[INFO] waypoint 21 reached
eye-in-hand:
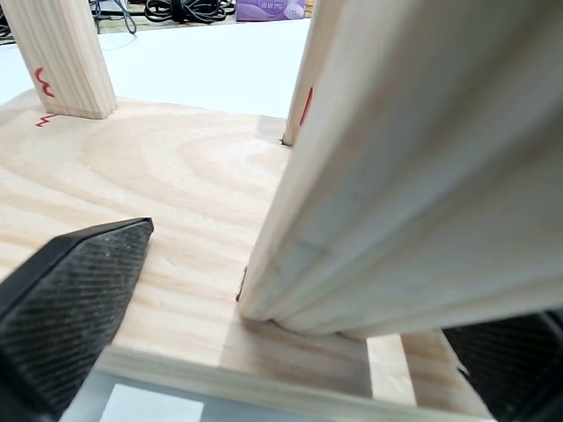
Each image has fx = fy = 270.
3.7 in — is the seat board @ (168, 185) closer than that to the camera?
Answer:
no
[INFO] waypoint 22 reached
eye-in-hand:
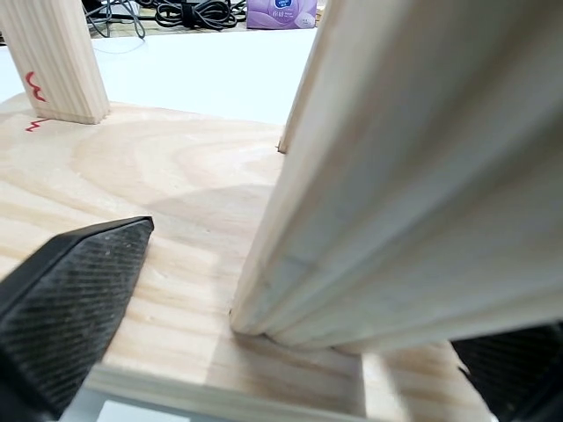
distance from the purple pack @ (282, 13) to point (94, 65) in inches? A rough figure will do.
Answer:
roughly 16 in
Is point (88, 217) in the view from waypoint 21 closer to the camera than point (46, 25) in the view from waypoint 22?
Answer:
yes
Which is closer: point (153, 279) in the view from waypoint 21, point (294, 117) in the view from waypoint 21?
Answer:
point (153, 279) in the view from waypoint 21
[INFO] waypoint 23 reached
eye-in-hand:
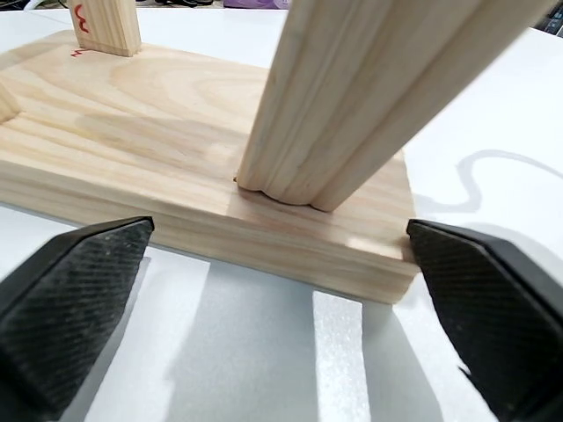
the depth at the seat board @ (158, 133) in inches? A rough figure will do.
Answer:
roughly 5 in
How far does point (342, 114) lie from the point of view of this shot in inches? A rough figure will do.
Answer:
roughly 3 in
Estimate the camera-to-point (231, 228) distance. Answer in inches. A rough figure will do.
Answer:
roughly 4 in
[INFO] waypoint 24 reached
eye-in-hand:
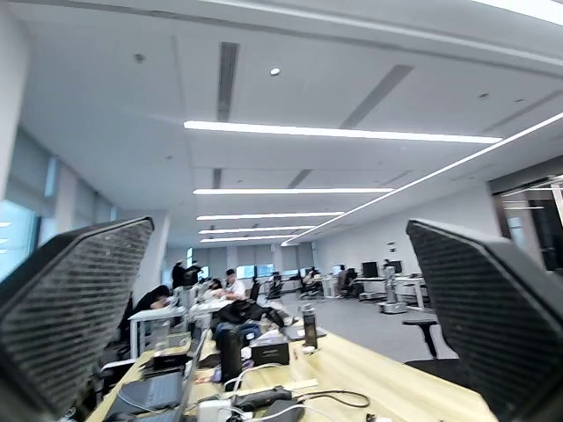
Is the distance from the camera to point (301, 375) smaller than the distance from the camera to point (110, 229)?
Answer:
no
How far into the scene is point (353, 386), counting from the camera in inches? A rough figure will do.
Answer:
roughly 35 in
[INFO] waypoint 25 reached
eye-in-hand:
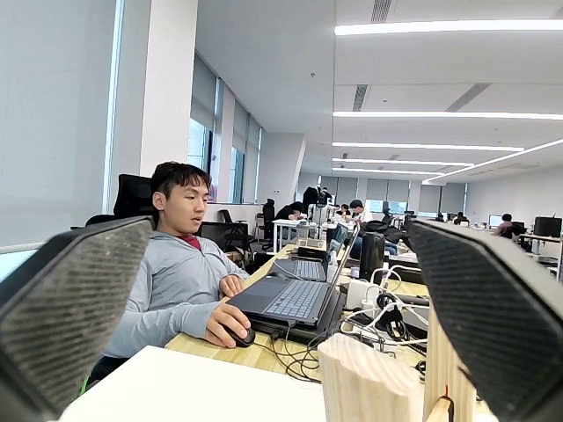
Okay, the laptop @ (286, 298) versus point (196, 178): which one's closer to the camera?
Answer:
the laptop @ (286, 298)
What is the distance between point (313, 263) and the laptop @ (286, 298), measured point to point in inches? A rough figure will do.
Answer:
roughly 20 in
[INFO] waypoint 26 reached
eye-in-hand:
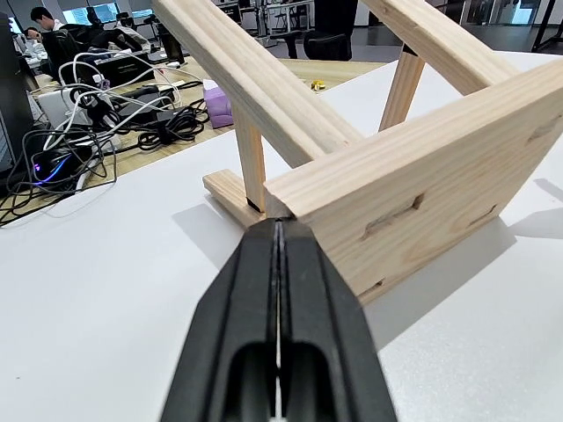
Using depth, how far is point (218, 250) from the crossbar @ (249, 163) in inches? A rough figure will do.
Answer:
roughly 4 in
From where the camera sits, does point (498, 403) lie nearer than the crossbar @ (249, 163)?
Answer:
yes
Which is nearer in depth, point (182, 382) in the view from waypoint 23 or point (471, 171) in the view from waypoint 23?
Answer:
point (182, 382) in the view from waypoint 23
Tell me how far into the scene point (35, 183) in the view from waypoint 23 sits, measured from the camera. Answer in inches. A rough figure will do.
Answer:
roughly 4 in
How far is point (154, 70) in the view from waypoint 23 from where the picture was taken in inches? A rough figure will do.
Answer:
roughly 6 in
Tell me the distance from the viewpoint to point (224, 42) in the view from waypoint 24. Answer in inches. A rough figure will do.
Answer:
roughly 68 in
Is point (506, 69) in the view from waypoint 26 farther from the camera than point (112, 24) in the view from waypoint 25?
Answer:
no
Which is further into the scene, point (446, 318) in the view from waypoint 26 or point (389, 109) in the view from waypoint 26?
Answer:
point (389, 109) in the view from waypoint 26
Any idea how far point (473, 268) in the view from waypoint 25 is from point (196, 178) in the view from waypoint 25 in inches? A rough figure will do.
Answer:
roughly 35 in
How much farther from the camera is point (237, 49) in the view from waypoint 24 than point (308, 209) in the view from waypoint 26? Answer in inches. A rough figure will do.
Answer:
67 in
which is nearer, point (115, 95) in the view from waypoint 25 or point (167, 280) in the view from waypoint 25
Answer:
point (167, 280) in the view from waypoint 25
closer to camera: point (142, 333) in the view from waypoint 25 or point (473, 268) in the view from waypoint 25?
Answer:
point (473, 268) in the view from waypoint 25
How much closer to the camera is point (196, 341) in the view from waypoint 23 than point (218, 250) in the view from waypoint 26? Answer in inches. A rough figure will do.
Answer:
7 in
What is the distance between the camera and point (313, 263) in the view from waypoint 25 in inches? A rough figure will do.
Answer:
roughly 48 in
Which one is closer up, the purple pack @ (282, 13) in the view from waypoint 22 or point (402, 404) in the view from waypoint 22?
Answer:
point (402, 404) in the view from waypoint 22
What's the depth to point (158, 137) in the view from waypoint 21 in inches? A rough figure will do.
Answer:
roughly 6 in
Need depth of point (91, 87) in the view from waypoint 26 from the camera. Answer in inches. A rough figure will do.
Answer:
roughly 21 in
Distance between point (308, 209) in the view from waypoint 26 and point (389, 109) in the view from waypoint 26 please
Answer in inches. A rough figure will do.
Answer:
roughly 8 in
